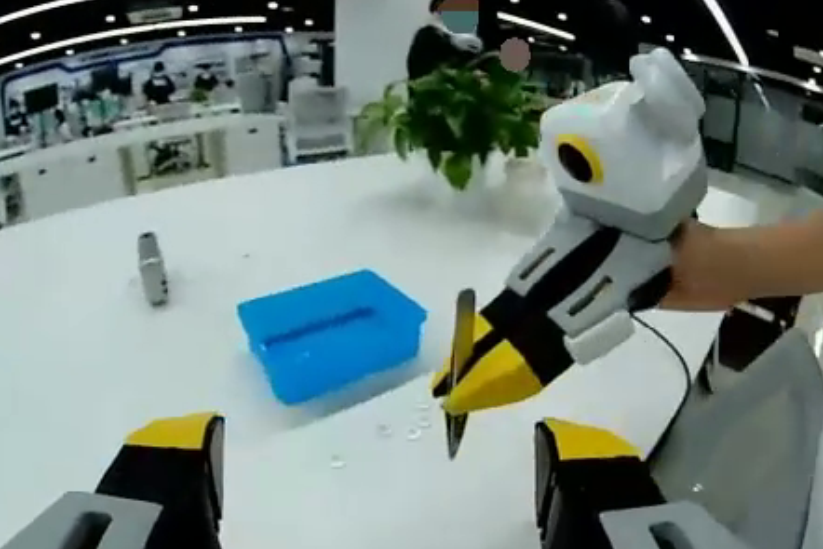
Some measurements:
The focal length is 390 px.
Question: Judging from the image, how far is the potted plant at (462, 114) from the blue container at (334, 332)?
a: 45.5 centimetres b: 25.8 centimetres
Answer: a

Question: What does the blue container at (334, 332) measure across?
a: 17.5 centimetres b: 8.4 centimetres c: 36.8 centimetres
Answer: a

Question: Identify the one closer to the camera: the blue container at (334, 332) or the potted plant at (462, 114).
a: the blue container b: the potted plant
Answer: a

